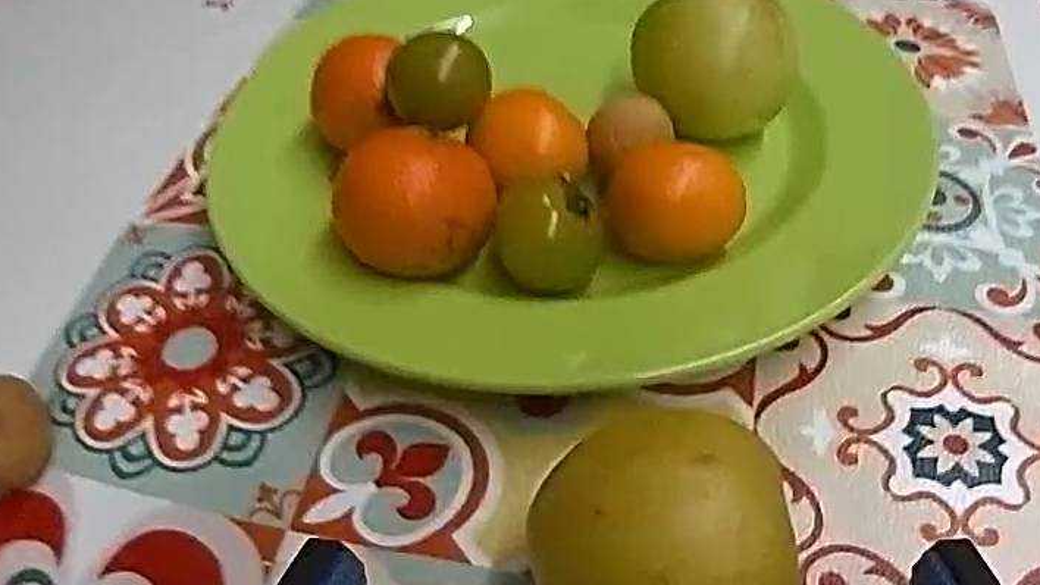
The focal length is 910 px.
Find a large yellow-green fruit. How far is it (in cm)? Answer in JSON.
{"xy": [663, 538], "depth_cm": 14.3}
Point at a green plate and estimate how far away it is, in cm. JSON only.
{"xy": [817, 263], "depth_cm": 22.3}
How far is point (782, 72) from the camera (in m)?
0.255
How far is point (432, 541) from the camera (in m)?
0.189
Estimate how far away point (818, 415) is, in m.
0.214
